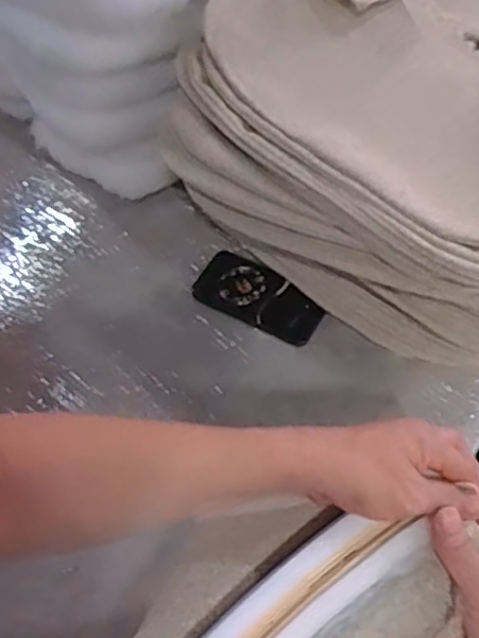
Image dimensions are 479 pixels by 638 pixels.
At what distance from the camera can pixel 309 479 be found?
438 mm

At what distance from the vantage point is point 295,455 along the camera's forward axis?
1.442 ft

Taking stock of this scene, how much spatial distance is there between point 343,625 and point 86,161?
27.03 inches

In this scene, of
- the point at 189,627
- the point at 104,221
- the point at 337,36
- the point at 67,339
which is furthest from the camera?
the point at 104,221

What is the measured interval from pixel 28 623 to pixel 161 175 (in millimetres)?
568

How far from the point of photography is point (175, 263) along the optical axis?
0.84 metres

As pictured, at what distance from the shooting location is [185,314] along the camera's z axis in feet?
2.66

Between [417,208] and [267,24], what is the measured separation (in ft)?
1.03

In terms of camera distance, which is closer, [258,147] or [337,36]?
[258,147]

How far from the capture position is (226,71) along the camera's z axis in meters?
0.69

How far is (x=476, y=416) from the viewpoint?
2.362 feet

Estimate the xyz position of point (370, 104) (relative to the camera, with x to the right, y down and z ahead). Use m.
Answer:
(0.142, -0.234, 0.685)

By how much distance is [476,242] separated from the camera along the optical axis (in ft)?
1.79

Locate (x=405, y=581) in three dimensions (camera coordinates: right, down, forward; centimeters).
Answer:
(11.5, 18.2, 44.8)

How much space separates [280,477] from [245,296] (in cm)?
39.3

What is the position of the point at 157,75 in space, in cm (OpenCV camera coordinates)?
(-9.9, -29.6, 77.1)

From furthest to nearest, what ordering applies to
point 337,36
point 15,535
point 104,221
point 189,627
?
point 104,221
point 337,36
point 189,627
point 15,535

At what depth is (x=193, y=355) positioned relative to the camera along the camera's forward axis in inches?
30.77

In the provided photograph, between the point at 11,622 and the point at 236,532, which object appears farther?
the point at 11,622

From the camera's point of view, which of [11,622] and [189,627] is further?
[11,622]

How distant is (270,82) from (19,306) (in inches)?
16.82

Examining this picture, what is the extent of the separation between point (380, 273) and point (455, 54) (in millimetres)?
298

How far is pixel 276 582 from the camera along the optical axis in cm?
44.4
